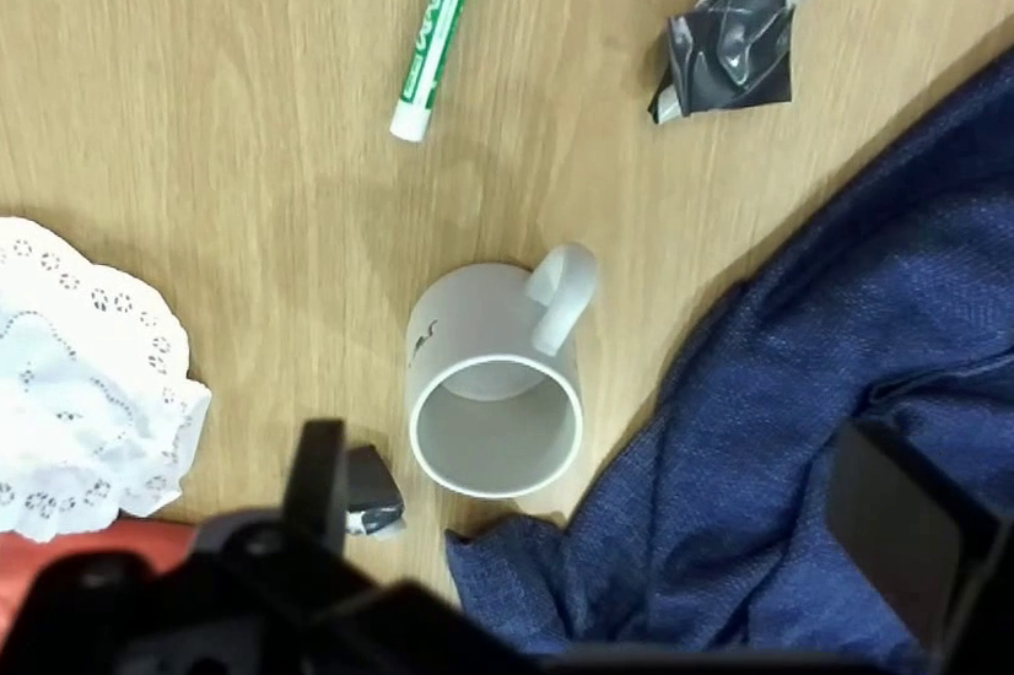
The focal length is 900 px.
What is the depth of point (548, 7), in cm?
45.4
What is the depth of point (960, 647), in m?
0.09
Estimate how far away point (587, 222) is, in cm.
51.0
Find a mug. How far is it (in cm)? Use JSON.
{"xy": [492, 404], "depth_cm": 55.0}
